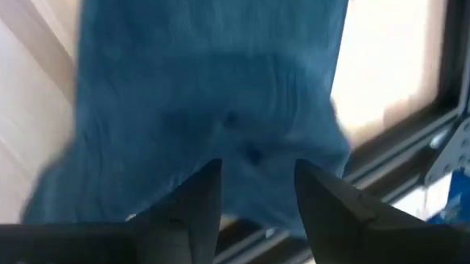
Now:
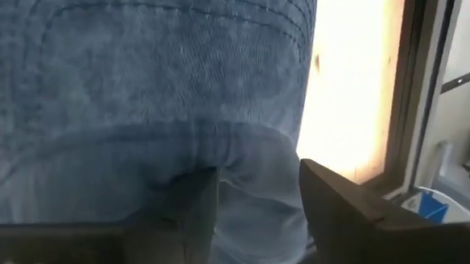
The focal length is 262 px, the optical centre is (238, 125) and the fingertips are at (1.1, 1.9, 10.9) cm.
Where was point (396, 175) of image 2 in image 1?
[450, 98]
